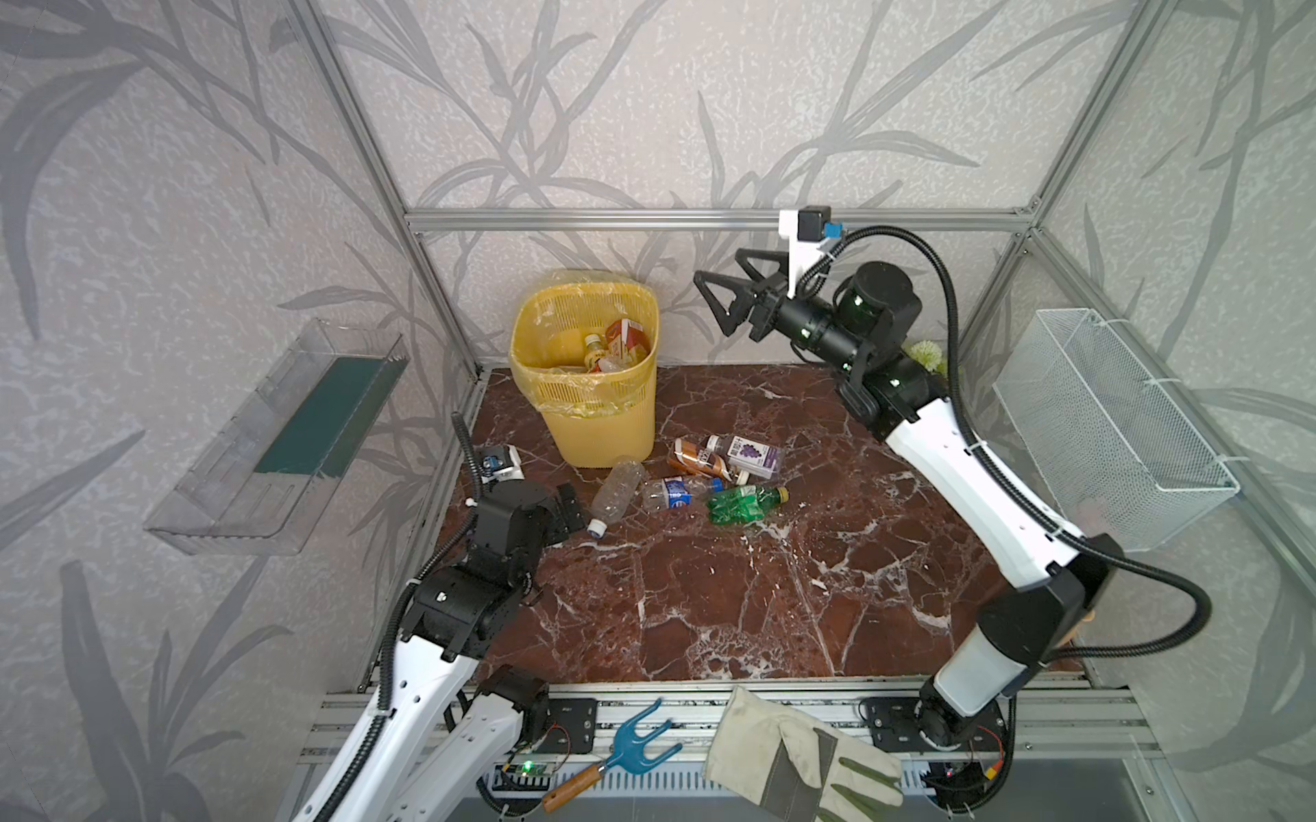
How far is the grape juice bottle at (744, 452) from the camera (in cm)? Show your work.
Actual size ~ 15.3 cm
Opposite edges: (708, 438), (779, 467)
Size in pixels = sqrt((779 - 708)**2 + (467 - 438)**2) = 77 px
Focal length ~ 500 px
Depth = focal length * actual size / size in pixels = 500 * 15.3 / 77 = 99.4 cm
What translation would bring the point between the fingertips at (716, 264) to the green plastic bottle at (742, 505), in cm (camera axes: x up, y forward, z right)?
-35.6, 35.9, 6.7
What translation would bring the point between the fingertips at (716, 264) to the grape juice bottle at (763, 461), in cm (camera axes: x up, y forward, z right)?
-27.7, 40.9, 11.3
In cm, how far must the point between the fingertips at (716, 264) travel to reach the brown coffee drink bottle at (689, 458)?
47.9
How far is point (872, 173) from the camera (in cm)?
91.6
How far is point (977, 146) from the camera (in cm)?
87.9
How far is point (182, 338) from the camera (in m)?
0.563
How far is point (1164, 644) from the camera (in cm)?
45.1
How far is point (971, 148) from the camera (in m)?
0.883
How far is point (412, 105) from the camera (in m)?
0.819
